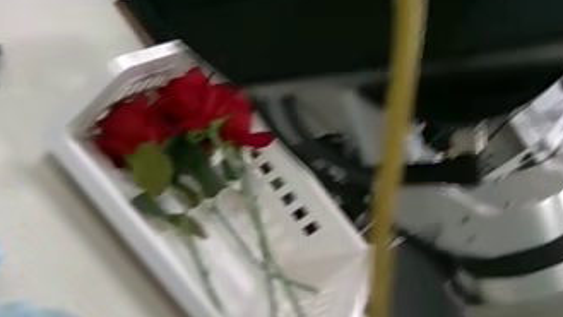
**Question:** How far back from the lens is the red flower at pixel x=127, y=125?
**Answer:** It's roughly 69.3 cm from the lens.

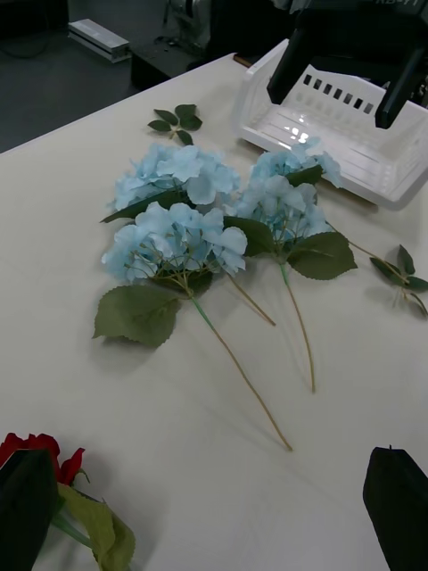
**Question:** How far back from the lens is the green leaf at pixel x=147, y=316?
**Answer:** It's roughly 40.7 cm from the lens.

